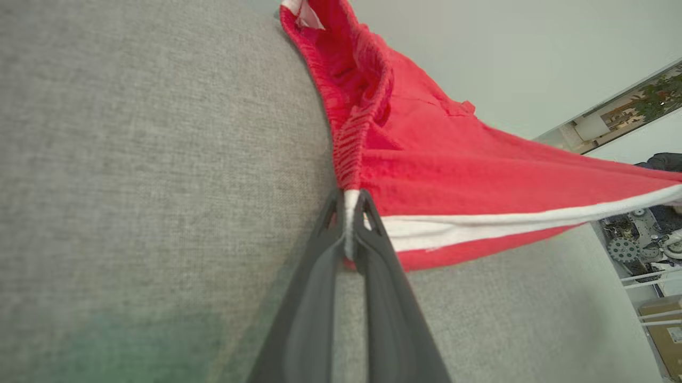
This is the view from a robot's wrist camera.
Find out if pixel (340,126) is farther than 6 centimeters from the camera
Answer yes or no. yes
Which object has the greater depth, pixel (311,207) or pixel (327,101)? pixel (327,101)
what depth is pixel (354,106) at 15.1 centimeters
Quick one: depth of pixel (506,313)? 15.7 centimeters
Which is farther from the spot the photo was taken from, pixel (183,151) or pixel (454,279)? pixel (454,279)
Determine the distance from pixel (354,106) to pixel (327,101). 1.6 centimeters
